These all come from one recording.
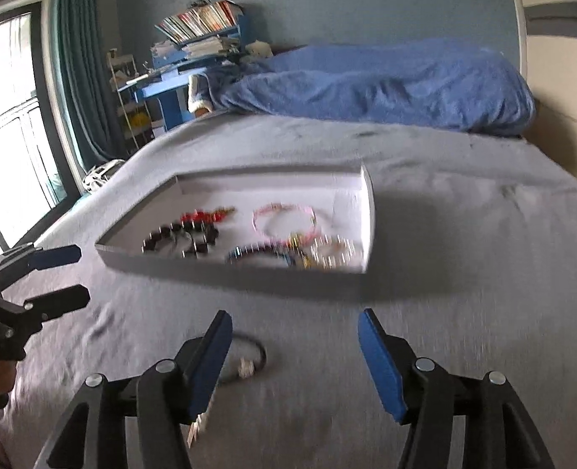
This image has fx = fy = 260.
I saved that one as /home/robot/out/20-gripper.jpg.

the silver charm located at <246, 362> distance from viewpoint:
156 mm
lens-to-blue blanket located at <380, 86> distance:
779 mm
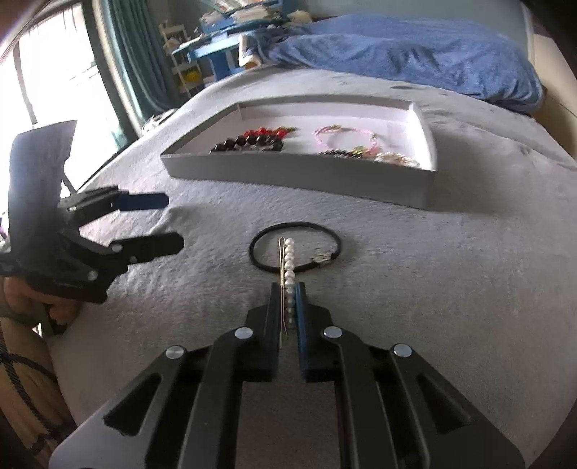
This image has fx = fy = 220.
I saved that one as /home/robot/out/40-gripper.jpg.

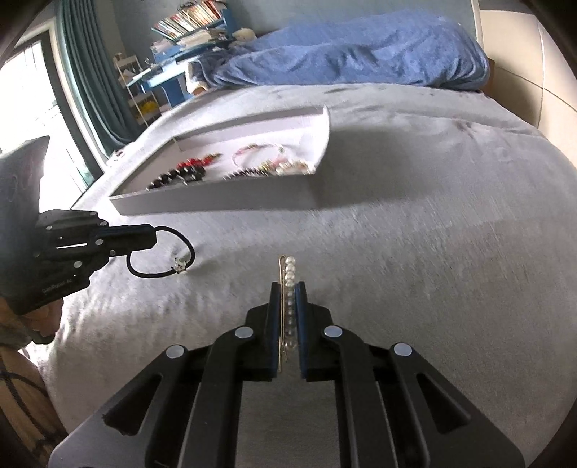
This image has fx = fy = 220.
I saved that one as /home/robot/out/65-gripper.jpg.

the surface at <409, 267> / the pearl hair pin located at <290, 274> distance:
80 mm
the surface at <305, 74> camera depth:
740 mm
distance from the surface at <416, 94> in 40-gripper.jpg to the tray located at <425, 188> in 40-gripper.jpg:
464 mm
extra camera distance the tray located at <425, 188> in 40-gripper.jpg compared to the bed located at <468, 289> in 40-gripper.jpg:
35 mm
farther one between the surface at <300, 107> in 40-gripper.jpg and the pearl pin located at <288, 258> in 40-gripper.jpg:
the surface at <300, 107> in 40-gripper.jpg
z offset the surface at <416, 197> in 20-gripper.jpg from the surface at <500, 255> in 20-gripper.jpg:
115 mm
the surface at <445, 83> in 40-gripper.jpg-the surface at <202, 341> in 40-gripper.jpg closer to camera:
the surface at <202, 341> in 40-gripper.jpg
